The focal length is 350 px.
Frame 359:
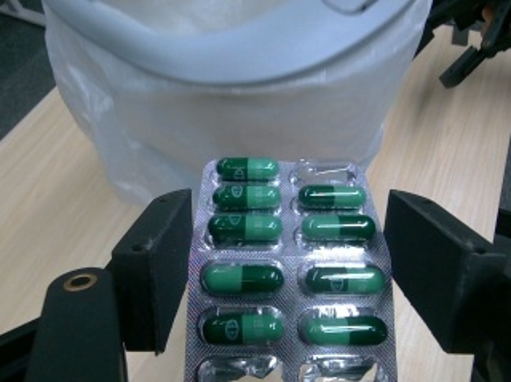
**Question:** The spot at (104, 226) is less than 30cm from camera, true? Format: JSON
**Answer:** {"answer": false}

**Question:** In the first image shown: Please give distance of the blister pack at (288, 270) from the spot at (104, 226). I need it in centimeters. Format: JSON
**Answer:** {"answer_cm": 34.8}

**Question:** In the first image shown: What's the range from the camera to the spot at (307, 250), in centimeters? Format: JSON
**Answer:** {"answer_cm": 9.3}

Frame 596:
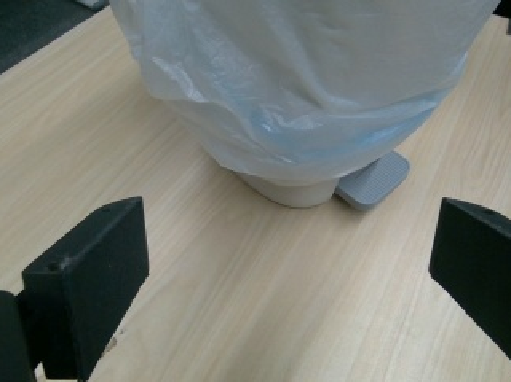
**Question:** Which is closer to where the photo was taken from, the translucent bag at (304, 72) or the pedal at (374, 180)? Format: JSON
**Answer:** {"answer": "translucent bag"}

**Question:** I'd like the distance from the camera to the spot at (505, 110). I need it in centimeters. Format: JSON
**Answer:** {"answer_cm": 38.4}

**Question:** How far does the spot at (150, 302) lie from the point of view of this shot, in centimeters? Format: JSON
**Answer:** {"answer_cm": 27.2}

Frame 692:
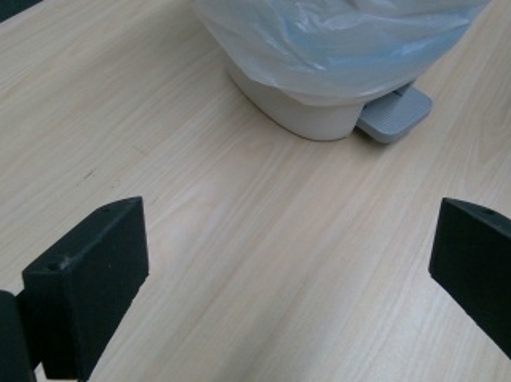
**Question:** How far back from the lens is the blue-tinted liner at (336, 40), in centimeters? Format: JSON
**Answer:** {"answer_cm": 21.1}

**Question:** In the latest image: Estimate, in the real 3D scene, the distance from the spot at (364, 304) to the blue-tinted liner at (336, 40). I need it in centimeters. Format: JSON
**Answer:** {"answer_cm": 17.9}

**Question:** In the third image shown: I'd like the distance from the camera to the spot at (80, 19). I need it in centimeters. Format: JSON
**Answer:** {"answer_cm": 41.7}

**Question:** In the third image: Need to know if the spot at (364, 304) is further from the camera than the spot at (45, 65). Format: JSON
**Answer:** {"answer": false}

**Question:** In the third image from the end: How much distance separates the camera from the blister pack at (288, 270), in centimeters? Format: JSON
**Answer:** {"answer_cm": 9.0}

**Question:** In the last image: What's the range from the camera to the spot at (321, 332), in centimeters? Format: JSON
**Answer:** {"answer_cm": 23.5}

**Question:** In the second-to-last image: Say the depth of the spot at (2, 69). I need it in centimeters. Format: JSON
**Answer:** {"answer_cm": 147.7}

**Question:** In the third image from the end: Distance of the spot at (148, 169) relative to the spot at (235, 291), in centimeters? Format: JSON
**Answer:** {"answer_cm": 15.0}

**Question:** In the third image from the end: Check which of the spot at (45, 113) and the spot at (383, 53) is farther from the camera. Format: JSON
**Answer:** {"answer": "spot at (45, 113)"}

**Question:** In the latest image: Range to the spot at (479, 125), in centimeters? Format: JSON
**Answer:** {"answer_cm": 33.5}

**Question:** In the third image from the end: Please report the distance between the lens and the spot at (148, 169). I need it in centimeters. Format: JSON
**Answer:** {"answer_cm": 21.6}

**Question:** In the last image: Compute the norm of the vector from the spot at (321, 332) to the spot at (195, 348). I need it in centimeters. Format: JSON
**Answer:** {"answer_cm": 8.5}

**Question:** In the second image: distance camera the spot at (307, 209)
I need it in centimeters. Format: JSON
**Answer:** {"answer_cm": 31.7}

